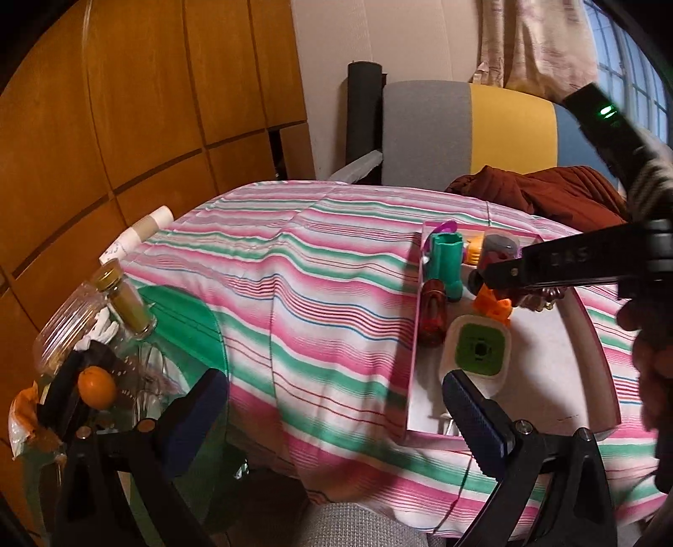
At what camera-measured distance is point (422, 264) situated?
0.284m

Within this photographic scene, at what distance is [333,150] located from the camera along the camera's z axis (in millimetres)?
1336

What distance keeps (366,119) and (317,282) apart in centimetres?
105.3

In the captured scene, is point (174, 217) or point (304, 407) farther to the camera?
point (174, 217)

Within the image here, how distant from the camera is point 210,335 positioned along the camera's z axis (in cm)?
25.6

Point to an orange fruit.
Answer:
(97, 385)

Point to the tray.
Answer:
(414,358)

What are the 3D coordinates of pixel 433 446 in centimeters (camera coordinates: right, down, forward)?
(6.5, 9.9, 13.9)

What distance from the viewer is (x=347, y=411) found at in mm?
178

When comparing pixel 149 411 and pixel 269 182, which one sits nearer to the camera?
pixel 149 411

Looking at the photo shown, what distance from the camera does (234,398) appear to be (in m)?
0.199

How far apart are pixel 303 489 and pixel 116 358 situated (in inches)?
11.10

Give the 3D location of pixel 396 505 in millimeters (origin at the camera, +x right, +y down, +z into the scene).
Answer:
(41, 138, 123)

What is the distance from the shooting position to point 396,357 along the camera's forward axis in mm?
208

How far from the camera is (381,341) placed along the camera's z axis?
22.6cm

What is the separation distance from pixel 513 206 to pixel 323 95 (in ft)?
4.008

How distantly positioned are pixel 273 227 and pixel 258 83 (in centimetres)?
91.5

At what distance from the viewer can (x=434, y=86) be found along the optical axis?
74.1cm

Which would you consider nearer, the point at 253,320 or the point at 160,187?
the point at 253,320
